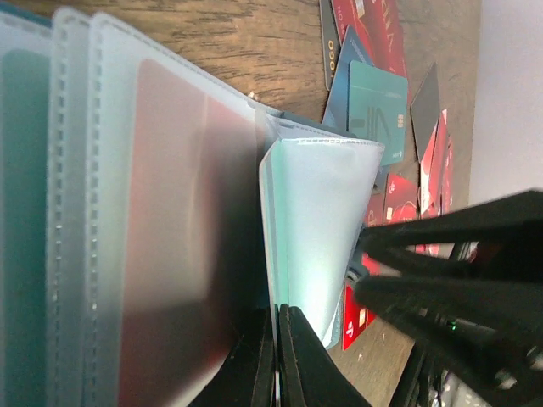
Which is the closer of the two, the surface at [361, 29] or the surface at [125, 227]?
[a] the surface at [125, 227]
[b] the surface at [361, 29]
[a] the surface at [125, 227]
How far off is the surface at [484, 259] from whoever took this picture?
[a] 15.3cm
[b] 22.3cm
[a] 15.3cm
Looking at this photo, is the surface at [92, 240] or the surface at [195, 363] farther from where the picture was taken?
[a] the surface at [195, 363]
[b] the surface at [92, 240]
[a] the surface at [195, 363]
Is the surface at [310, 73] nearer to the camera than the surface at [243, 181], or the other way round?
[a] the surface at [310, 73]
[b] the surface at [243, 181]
[b] the surface at [243, 181]
